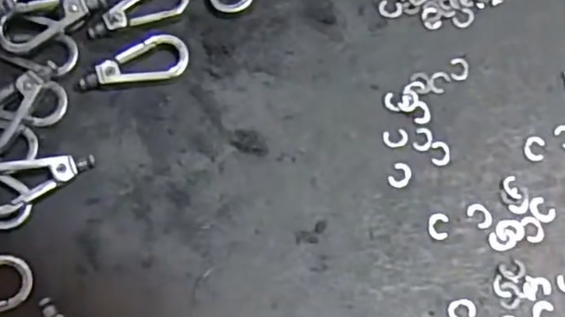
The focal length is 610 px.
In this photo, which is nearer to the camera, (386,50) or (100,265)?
(100,265)

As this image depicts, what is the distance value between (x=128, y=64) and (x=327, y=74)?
68 mm

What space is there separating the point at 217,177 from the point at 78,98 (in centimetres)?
5.5

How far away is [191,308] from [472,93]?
0.116 metres

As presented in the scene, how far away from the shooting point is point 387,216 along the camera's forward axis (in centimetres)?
19.7

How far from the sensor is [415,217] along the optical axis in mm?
197

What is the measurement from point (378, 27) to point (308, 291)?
0.305ft

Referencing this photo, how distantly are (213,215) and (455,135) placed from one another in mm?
84

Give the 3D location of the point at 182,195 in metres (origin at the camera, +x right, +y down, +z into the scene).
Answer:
(-0.032, 0.012, 0.198)

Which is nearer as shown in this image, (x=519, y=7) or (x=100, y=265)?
(x=100, y=265)

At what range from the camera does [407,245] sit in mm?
195

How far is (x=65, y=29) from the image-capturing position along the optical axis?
0.205 m

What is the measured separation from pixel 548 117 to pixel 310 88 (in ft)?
0.258

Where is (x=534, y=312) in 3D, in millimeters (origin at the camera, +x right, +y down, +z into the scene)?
(75, 46, 190)

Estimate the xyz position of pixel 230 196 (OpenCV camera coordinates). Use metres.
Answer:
(-0.017, 0.012, 0.198)

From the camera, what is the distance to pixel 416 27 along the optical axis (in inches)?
8.41

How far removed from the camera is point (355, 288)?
0.192 metres

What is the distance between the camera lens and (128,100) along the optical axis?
20.4cm

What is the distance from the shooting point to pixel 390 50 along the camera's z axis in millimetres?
211

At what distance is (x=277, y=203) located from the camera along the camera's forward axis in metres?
0.197
